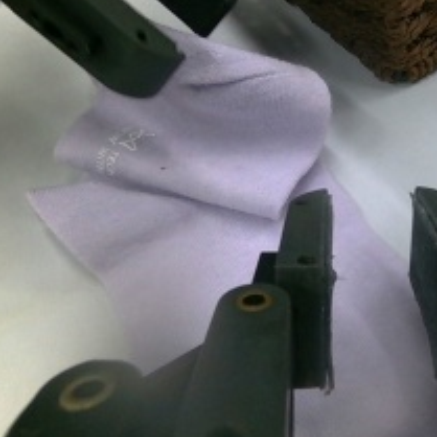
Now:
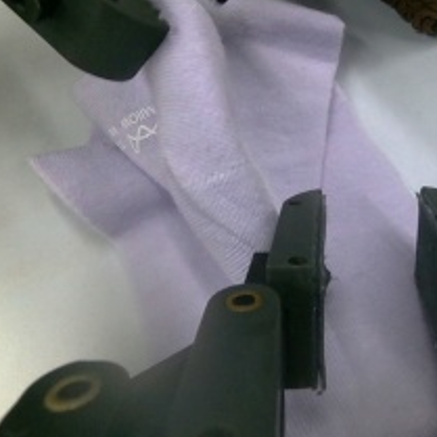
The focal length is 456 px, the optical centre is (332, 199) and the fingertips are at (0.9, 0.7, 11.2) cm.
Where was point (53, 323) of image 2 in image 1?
[47, 356]
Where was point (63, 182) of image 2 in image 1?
[56, 218]
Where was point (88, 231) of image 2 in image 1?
[77, 266]
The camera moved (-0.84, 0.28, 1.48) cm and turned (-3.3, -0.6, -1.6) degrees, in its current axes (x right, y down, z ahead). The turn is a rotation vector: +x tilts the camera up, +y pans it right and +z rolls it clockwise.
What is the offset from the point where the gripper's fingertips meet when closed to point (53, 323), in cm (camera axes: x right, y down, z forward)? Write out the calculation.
In image 1: (47, 356)
Lens distortion: small
Without the rotation = (47, 356) rotated by (3.3, 0.6, 1.6) degrees = (55, 319)
Parallax in y = 319 - 323 = -4 px, too small to triangulate
Depth by eye ≈ 12.3 cm
Right of the camera = (x - centre x) × depth / focal length = (53 - 332) × 12.3 / 456 = -7.5 cm
Down from the camera = (y - centre y) × depth / focal length = (323 - 199) × 12.3 / 456 = 3.3 cm
Offset = (right, down, depth) - fingertips = (-7.5, 3.3, 12.3) - (0.9, 0.7, 11.2) = (-8.4, 2.6, 1.1) cm
Would closing now pinch that exact spot? no
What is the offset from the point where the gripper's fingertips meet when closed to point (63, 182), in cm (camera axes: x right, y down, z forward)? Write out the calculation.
In image 1: (56, 218)
Lens distortion: small
Without the rotation = (56, 218) rotated by (3.3, 0.6, 1.6) degrees = (62, 184)
Parallax in y = 184 - 182 = 2 px, too small to triangulate
Depth by eye ≈ 13.4 cm
Right of the camera = (x - centre x) × depth / focal length = (63 - 332) × 13.4 / 456 = -7.9 cm
Down from the camera = (y - centre y) × depth / focal length = (182 - 199) × 13.4 / 456 = -0.5 cm
Offset = (right, down, depth) - fingertips = (-7.9, -0.5, 13.4) - (0.9, 0.7, 11.2) = (-8.8, -1.2, 2.2) cm
Would closing now pinch that exact spot? no
